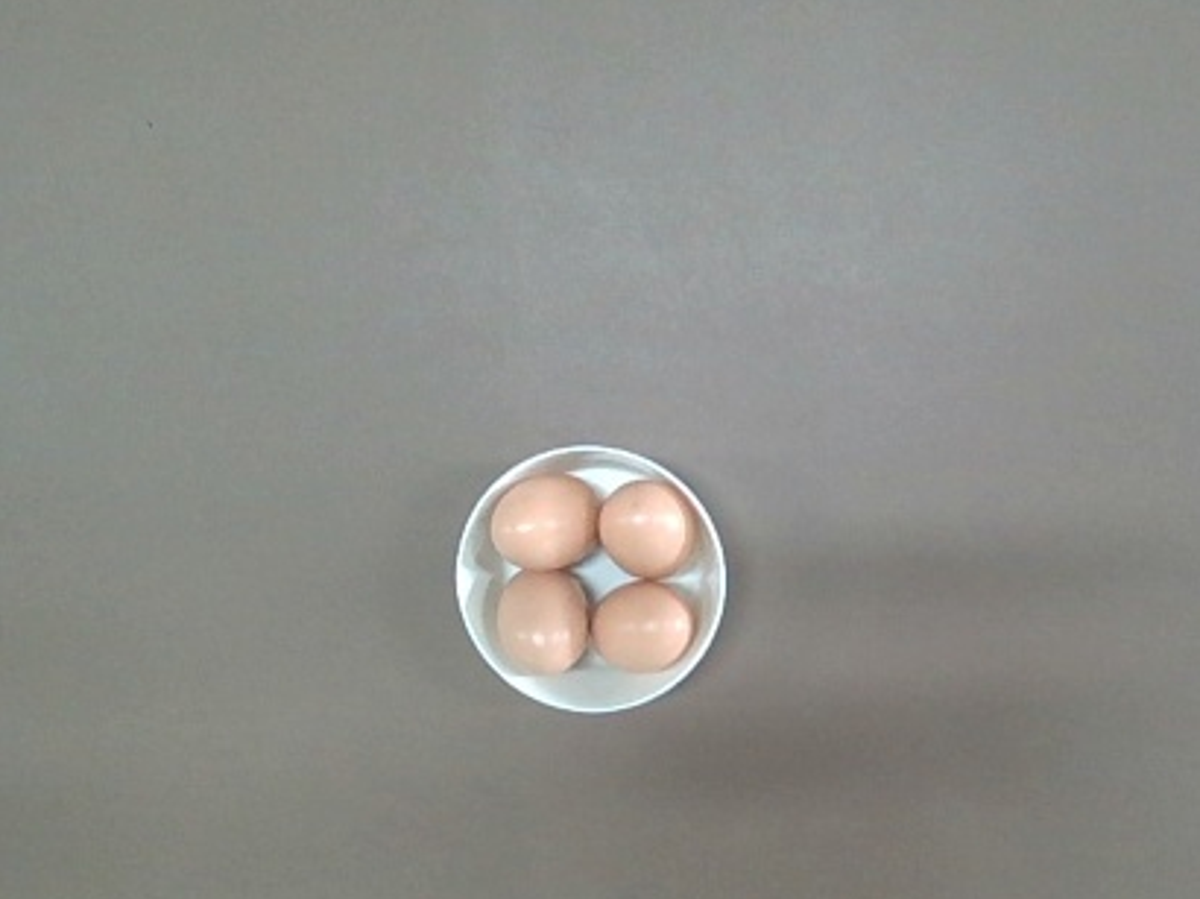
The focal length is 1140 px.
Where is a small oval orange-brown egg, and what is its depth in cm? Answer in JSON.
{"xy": [645, 622], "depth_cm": 50.3}
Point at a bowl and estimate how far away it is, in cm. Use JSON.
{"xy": [592, 686], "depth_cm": 51.5}
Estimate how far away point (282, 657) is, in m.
0.555
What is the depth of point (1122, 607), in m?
0.546
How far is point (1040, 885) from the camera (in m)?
0.567
